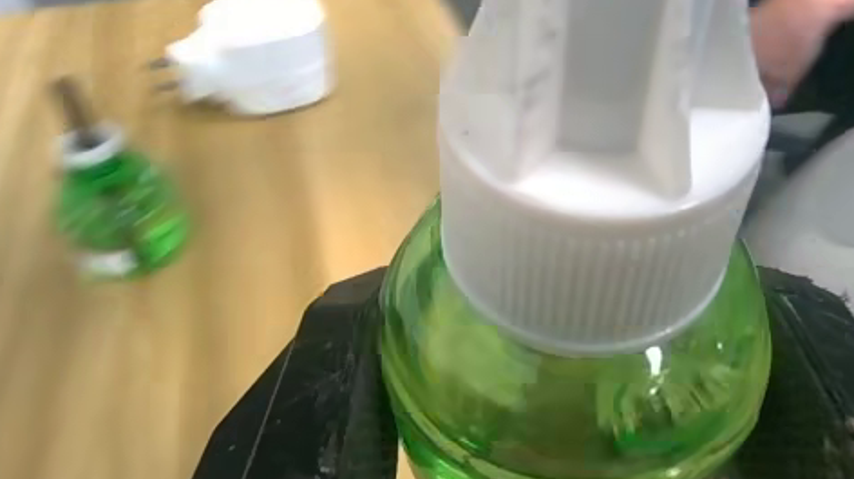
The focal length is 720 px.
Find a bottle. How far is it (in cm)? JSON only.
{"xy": [572, 402], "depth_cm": 6.1}
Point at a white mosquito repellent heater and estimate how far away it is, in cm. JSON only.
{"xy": [252, 47], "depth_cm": 33.3}
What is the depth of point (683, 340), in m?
0.062
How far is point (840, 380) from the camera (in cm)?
6.4
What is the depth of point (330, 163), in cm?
32.8
